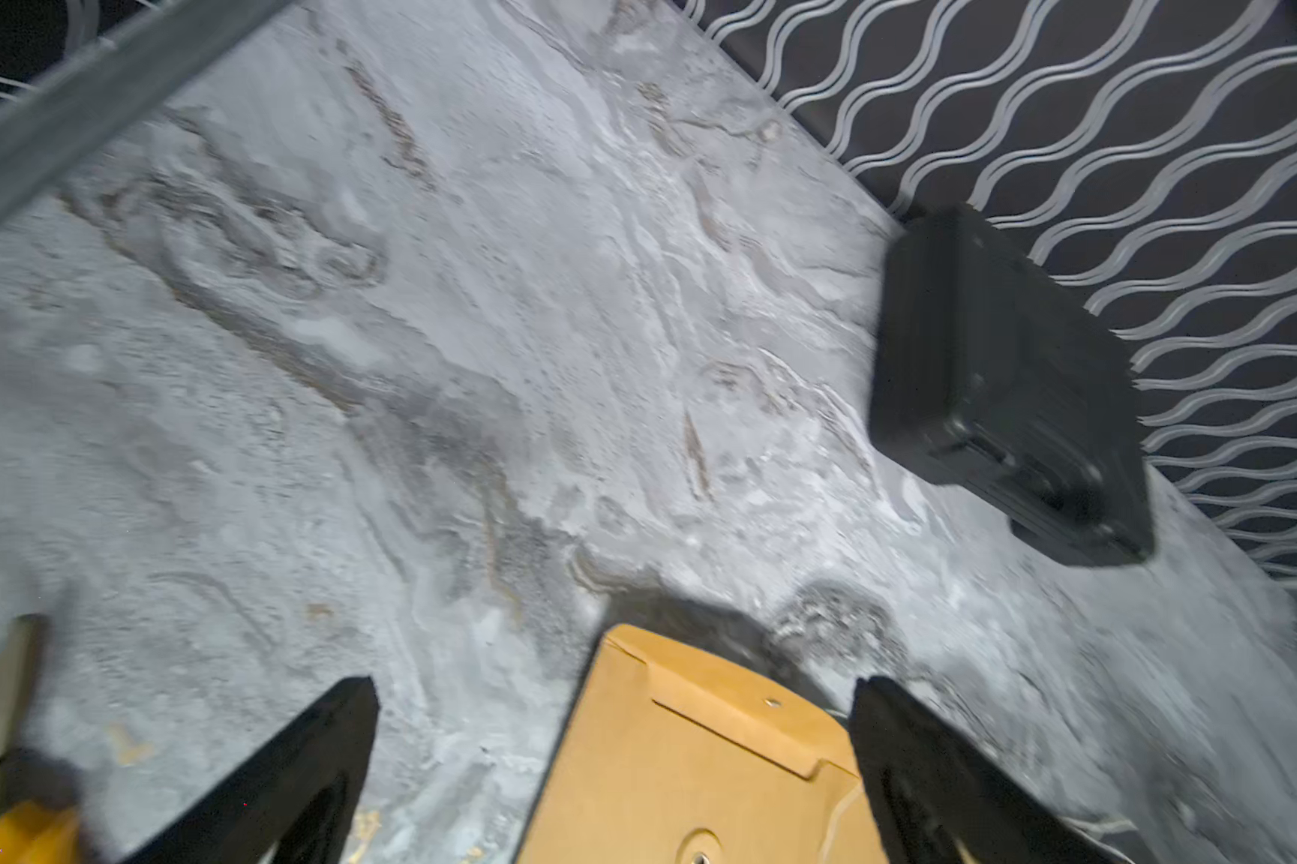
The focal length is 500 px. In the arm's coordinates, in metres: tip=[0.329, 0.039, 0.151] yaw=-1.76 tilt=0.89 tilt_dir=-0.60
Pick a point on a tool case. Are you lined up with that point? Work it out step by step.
Tool case: at (1003, 401)
Going straight down, the gripper lands at: (473, 653)
Gap right in the picture ≈ 0.306 m
Gap up in the picture ≈ 0.134 m
Picture right, in the arm's axes = (cos(yaw), sin(yaw)) = (cos(-1.76), sin(-1.76)) = (-0.188, -0.982)
Picture up, in the arm's axes = (-sin(yaw), cos(yaw)) = (0.982, -0.188)
Move = gap right * picture right + gap up * picture up = 0.306 * (-0.188, -0.982) + 0.134 * (0.982, -0.188) = (0.074, -0.326) m
Goal = tip + move = (0.329, 0.039) + (0.074, -0.326) = (0.403, -0.287) m
Distance to move = sqrt(0.074^2 + (-0.326)^2) = 0.334 m
Lined up (within 0.02 m)? 0.334 >= 0.02, so no
